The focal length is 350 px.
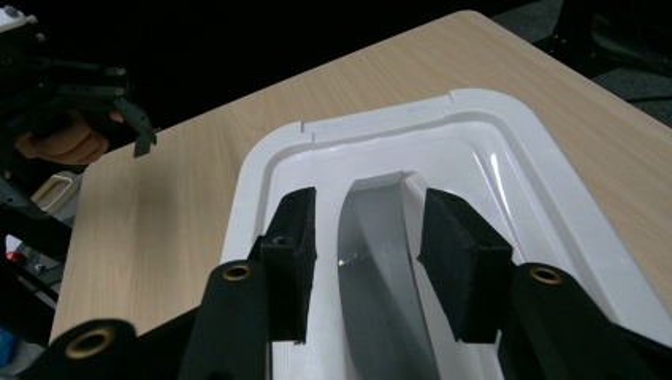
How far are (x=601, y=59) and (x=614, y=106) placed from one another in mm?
1329

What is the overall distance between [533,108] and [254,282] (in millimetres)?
389

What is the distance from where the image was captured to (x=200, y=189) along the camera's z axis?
397 millimetres

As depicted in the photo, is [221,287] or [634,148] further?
[634,148]

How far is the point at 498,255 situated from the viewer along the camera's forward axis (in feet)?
0.235

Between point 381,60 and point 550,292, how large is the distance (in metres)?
0.458

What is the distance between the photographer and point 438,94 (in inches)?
16.07

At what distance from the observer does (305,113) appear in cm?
44.0

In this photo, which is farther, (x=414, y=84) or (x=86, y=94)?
(x=414, y=84)

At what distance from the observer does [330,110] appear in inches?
17.07

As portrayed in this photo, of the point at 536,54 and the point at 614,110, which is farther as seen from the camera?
the point at 536,54

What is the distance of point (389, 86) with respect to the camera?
43.8 cm

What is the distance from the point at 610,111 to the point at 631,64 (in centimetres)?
133.2

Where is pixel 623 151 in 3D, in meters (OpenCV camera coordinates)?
(0.261, -0.035, 0.310)

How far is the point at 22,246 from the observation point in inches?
52.36

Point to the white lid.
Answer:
[506, 159]

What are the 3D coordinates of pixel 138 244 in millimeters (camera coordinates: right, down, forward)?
(-210, 58, 365)

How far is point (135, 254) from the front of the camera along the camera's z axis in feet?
1.175
